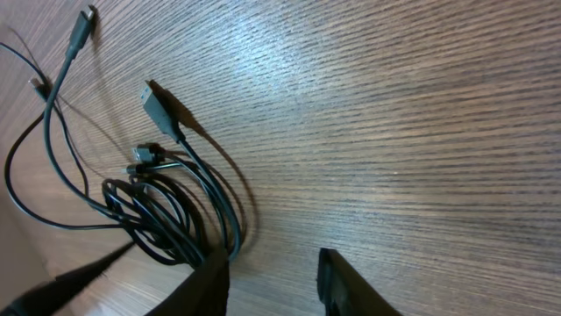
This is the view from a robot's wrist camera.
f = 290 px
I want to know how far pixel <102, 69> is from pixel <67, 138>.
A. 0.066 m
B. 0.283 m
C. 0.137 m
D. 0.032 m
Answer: C
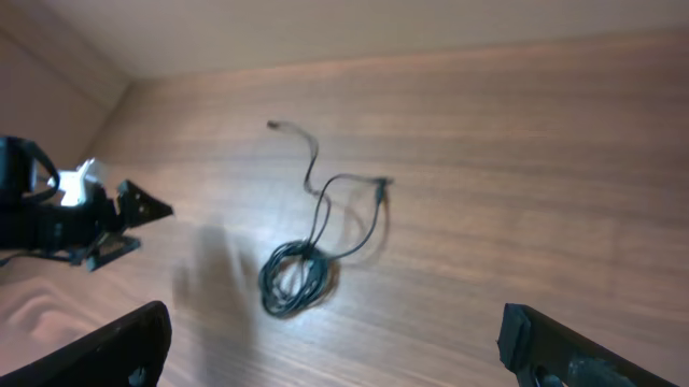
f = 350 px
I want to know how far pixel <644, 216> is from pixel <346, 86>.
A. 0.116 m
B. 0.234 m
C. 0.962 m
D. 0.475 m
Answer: D
